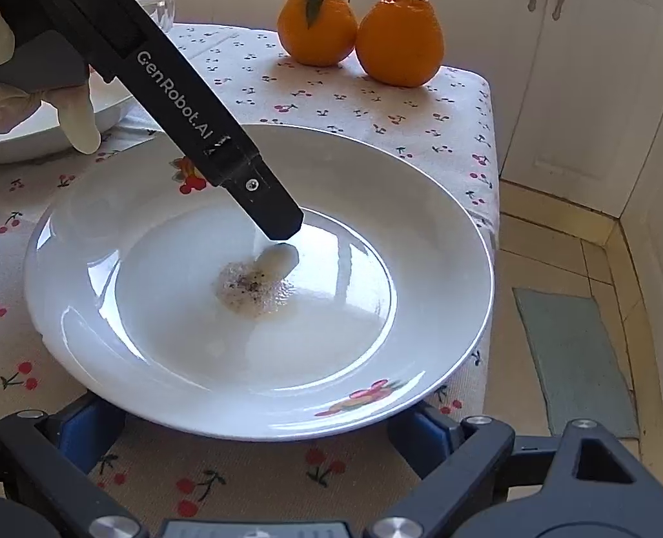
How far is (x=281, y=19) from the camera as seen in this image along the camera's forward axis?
16.05 inches

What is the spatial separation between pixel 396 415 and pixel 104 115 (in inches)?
9.67

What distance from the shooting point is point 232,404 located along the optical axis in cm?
13.2

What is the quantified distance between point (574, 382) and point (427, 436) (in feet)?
3.009

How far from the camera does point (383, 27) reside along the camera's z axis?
14.87 inches

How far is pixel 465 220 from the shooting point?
0.584ft

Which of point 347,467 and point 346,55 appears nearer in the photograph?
point 347,467

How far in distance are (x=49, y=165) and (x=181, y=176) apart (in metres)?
0.128

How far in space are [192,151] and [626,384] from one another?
1.035 metres

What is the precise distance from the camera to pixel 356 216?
0.205 metres

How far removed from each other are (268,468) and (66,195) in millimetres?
123

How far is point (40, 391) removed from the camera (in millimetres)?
147

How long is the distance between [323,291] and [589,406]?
87.6 centimetres

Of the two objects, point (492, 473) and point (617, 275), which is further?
point (617, 275)

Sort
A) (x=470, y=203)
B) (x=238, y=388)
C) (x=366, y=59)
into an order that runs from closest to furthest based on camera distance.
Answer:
(x=238, y=388)
(x=470, y=203)
(x=366, y=59)

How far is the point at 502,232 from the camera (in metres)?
1.214

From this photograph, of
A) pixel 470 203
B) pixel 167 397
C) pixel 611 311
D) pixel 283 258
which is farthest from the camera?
pixel 611 311

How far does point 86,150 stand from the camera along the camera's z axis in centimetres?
17.7

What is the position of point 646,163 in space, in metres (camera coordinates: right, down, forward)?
(0.832, -0.271, 1.037)

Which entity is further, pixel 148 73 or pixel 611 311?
pixel 611 311

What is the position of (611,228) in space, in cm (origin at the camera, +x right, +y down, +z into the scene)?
(80.0, -11.7, 119.5)

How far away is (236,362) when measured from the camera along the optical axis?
0.488 feet

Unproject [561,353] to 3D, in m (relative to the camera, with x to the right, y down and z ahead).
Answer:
(0.493, 0.172, 0.926)
